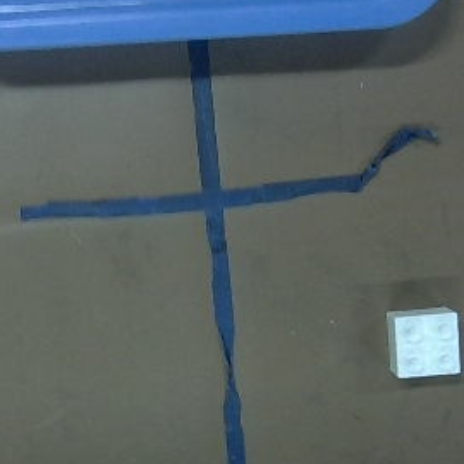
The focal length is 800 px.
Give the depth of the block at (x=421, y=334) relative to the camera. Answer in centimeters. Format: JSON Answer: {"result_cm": 40.5}
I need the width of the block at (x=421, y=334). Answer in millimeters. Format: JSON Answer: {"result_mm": 34}
